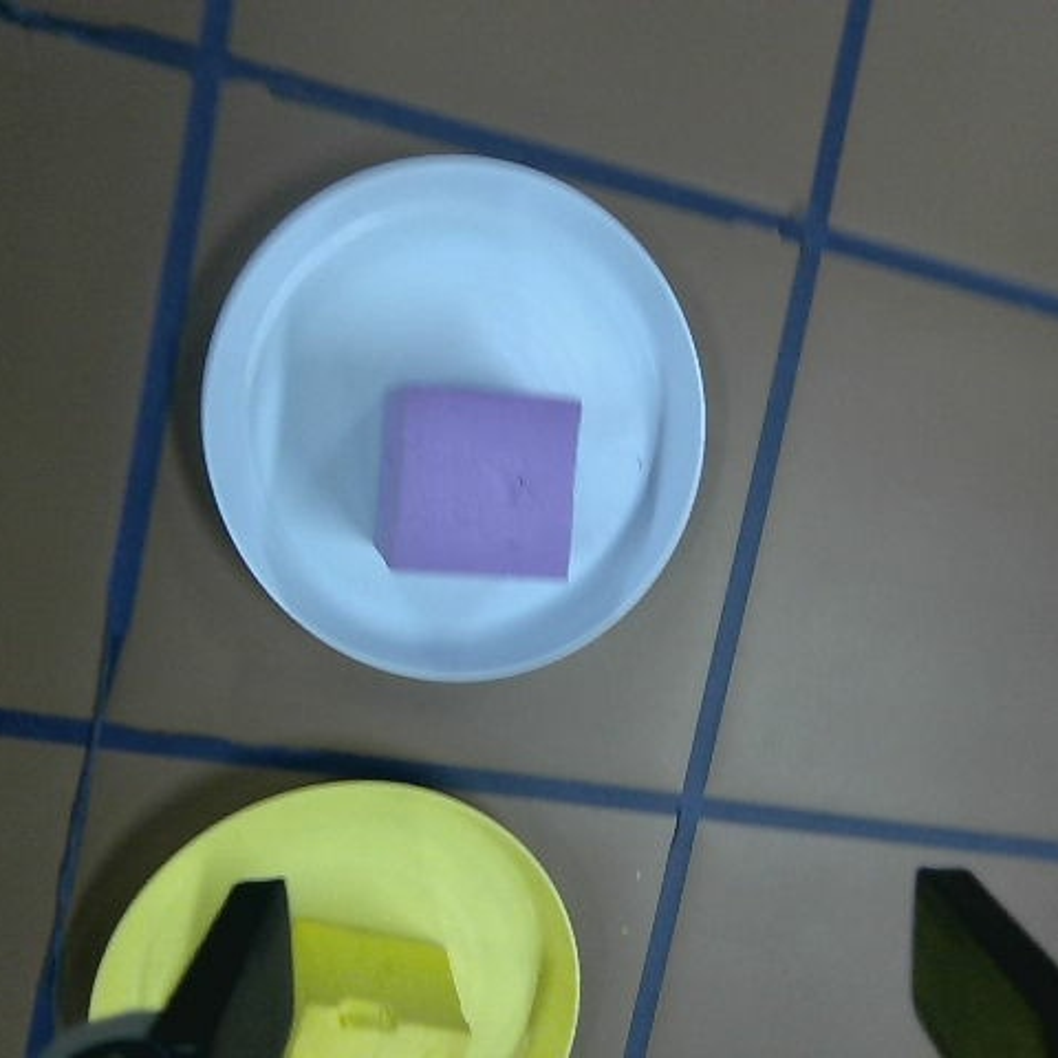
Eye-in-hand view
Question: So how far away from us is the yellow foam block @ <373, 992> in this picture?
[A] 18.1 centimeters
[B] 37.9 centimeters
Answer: B

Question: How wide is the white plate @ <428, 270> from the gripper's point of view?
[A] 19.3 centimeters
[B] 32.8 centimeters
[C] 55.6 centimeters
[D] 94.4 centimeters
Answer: A

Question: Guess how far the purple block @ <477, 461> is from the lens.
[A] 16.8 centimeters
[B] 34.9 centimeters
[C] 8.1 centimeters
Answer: B

